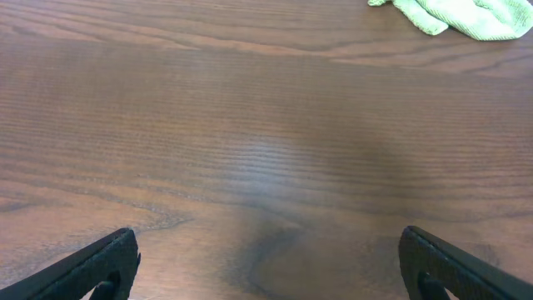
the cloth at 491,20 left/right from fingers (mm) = 257 to the right
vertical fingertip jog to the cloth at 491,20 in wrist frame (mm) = 78 up
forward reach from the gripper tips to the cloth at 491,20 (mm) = 268
